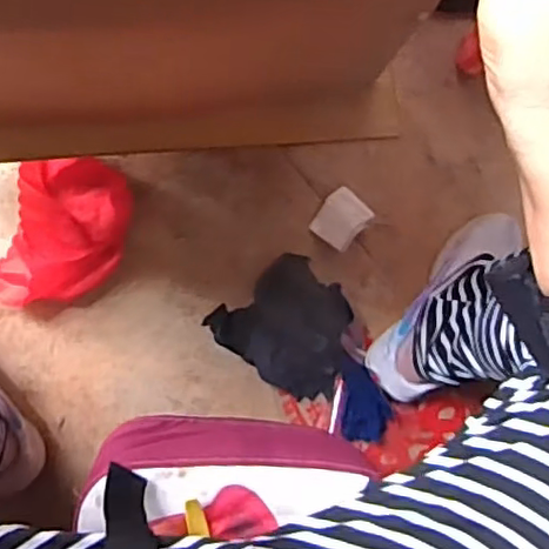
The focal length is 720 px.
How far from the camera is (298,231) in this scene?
33.21 inches

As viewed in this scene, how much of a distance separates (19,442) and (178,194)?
0.322 m

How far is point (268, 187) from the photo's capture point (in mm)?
842

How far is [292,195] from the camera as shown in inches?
33.14

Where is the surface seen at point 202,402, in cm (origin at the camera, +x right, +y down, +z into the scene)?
(-8.3, 14.7, 82.2)

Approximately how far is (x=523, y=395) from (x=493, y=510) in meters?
0.073

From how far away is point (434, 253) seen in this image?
0.876 m

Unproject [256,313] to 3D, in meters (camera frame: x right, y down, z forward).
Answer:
(-0.021, 0.044, 0.806)

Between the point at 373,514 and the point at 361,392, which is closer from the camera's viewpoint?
the point at 373,514

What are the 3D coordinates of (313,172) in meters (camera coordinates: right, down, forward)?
(0.045, -0.120, 0.842)

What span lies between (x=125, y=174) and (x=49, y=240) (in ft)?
0.378

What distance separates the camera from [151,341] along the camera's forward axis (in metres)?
0.811

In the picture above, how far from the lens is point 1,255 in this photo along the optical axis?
785 millimetres

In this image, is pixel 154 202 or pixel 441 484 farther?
pixel 154 202

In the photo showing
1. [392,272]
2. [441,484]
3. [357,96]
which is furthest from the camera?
[392,272]

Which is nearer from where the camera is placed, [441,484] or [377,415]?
[441,484]

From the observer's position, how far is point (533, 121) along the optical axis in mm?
333

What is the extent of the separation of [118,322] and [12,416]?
153 mm

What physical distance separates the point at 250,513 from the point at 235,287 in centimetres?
33.9

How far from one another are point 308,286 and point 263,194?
128 mm

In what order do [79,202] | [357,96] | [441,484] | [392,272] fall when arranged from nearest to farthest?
[441,484] → [357,96] → [79,202] → [392,272]

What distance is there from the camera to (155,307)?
81.7 cm

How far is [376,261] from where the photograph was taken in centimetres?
87.8
